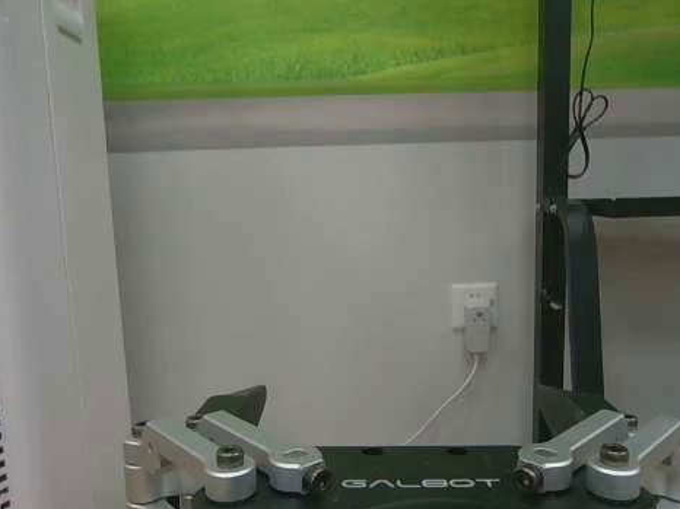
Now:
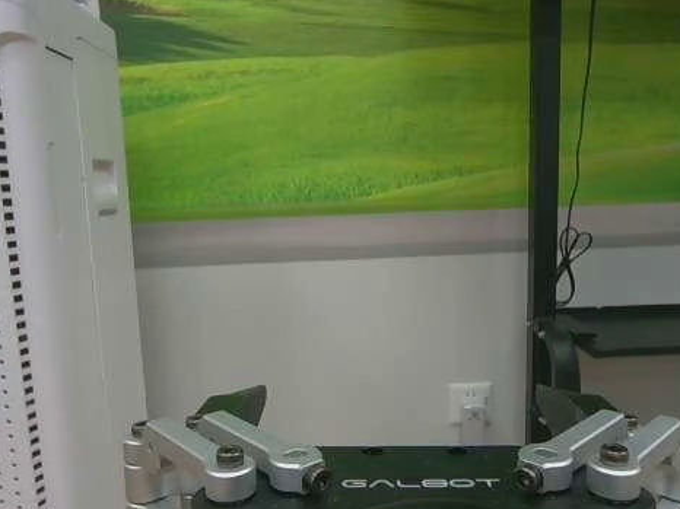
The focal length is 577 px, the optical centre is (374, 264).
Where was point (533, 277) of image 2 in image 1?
[544, 153]
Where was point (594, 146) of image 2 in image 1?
[608, 24]
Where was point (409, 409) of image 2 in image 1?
[409, 313]
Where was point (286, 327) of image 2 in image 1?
[275, 220]
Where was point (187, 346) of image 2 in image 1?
[168, 240]
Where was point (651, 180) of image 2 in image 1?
[670, 62]
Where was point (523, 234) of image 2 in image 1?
[531, 119]
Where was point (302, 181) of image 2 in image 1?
[293, 58]
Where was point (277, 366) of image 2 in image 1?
[266, 264]
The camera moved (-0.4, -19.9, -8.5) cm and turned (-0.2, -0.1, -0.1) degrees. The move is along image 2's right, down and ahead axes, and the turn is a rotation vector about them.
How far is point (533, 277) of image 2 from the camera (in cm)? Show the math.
Same point in image 1: (544, 153)
Lens distortion: small
Corrected for the turn = (544, 153) rotated by (0.2, 0.1, 0.1) degrees = (545, 151)
Disparity in y = 151 - 277 = -126 px
Pixels from centre = 151 - 264 = -113 px
Depth = (focal length * move down - pixels from centre * move ahead) / disparity = (577 * (-19.9) - (-113) * (-8.5)) / (-126) = (-11482.3 - 960.5) / (-126) = -12442.8 / (-126) = 98.8 cm
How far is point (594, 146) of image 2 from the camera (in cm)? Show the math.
Same point in image 1: (608, 24)
Lens distortion: small
Corrected for the turn = (608, 24) rotated by (0.2, 0.1, 0.1) degrees = (610, 22)
Disparity in y = 22 - 146 = -124 px
Pixels from centre = 22 - 264 = -242 px
Depth = (focal length * move down - pixels from centre * move ahead) / disparity = (577 * (-19.9) - (-242) * (-8.5)) / (-124) = (-11482.3 - 2057) / (-124) = -13539.3 / (-124) = 109.2 cm
